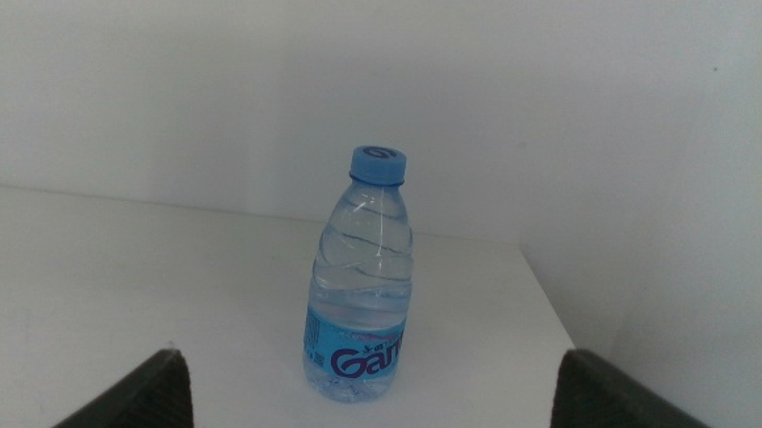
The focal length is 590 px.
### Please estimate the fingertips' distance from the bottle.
23.4cm

